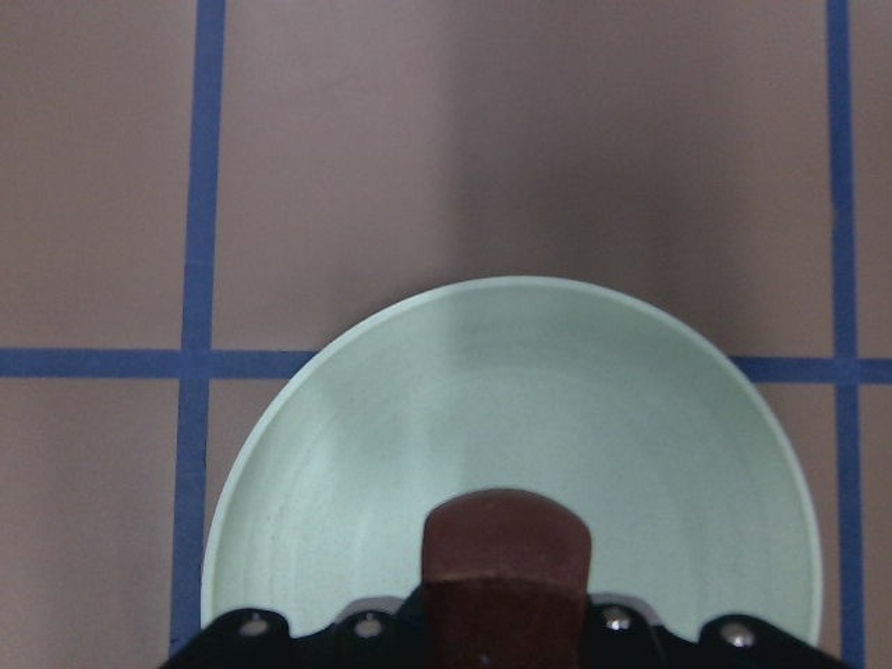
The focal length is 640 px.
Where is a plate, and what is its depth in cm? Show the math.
Location: (559, 389)
Edges: (241, 452), (795, 461)
Span in the image = sqrt((795 - 241)**2 + (461 - 452)**2) = 554 px
True span ~ 17.9 cm
Depth = focal length * true span / span in the image = 640 * 17.9 / 554 = 20.7 cm
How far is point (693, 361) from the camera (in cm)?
21.6
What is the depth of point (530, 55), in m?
0.240
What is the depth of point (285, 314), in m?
0.225
